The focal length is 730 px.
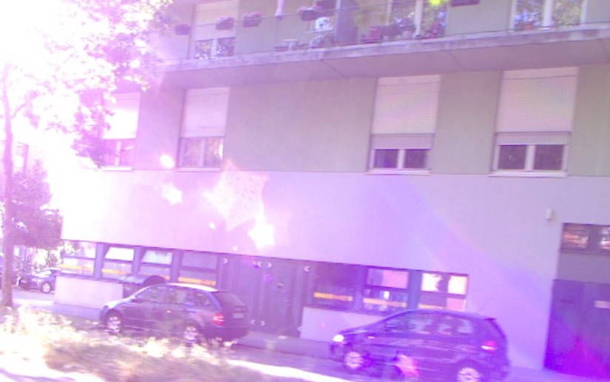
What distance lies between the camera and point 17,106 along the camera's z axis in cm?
2514

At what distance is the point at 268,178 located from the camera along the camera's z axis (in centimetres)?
2424

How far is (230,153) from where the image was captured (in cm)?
2521

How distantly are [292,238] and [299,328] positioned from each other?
9.14ft

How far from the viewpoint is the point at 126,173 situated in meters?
27.6

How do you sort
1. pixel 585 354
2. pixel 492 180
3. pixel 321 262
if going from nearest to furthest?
pixel 585 354
pixel 492 180
pixel 321 262

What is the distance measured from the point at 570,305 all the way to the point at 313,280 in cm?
773

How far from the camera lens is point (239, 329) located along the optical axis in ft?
58.0

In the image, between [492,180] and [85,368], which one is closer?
[85,368]

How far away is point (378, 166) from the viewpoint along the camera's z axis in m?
22.7

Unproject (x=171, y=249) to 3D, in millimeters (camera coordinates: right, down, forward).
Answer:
(-4716, 2026, 25871)

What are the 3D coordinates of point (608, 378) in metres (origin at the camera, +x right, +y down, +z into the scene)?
(7.61, 4.50, 17.87)

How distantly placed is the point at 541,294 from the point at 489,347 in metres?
5.91

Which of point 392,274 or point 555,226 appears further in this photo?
point 392,274

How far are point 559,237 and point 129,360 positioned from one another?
13.0m

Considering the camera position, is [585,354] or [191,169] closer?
[585,354]

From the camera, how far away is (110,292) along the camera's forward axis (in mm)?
27018

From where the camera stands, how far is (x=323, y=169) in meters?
23.2

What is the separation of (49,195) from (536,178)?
32625 mm

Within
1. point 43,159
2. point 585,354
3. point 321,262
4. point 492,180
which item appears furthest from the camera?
point 43,159

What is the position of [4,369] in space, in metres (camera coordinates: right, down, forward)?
(-3.57, 2.02, 8.40)

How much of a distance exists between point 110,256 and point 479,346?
1764 cm

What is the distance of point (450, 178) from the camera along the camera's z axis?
69.0 feet
